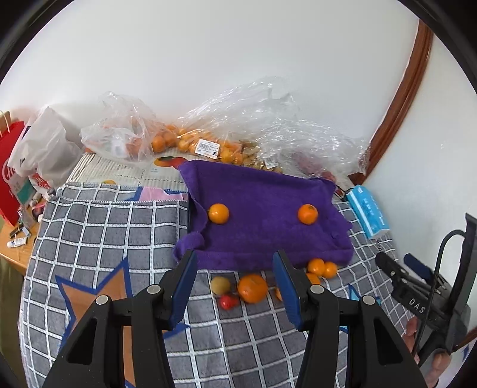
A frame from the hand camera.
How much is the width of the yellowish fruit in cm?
Roughly 2.7 centimeters.
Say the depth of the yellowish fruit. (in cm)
I'd say 22.3 centimeters.
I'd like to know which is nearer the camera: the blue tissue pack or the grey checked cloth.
I'd say the grey checked cloth.
